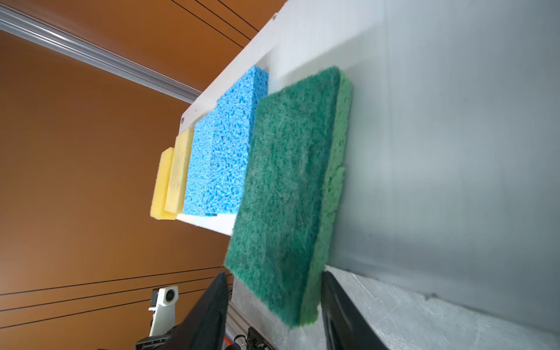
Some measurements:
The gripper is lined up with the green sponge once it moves 0.9cm to the right and 3.1cm up.
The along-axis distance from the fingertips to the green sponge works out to 3.0cm.
